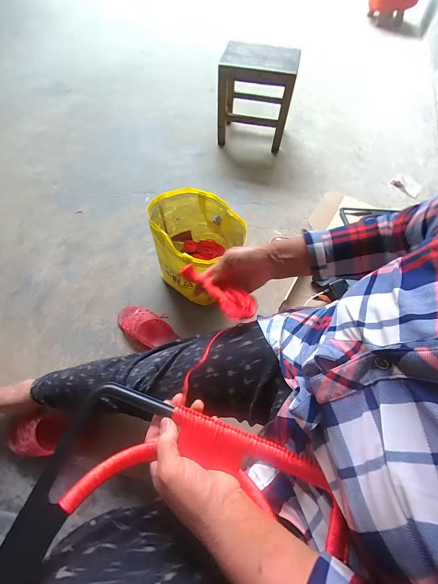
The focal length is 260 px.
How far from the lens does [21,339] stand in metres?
0.795

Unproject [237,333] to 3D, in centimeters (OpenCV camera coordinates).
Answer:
(3.2, 7.2, 45.0)

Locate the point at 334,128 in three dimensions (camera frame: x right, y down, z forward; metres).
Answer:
(0.485, -0.688, 1.079)

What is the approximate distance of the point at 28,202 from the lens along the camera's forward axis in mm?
1050

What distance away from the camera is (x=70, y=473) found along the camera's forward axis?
25.36 inches

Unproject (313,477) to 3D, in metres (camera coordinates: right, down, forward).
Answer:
(0.107, 0.211, 0.292)

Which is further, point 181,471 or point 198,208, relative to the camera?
point 198,208

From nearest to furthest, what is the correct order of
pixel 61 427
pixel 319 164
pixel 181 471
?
pixel 181 471 < pixel 61 427 < pixel 319 164

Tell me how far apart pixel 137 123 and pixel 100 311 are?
2.936 ft

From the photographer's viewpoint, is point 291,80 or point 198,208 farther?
point 291,80

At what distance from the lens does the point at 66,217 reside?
1.003 metres

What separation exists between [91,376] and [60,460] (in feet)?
0.890

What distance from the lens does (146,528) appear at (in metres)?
0.303

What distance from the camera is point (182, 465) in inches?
10.32

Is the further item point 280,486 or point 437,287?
point 280,486

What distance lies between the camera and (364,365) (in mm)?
239

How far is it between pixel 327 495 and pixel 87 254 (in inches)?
36.67

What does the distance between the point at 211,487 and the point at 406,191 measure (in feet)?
3.952

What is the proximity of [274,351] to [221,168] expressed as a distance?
908 millimetres

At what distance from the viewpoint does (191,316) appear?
83.7 cm

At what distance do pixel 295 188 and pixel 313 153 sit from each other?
0.602 feet

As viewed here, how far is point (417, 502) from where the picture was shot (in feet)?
0.587

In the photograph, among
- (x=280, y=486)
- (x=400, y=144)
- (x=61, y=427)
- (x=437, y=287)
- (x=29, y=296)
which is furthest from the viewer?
(x=400, y=144)
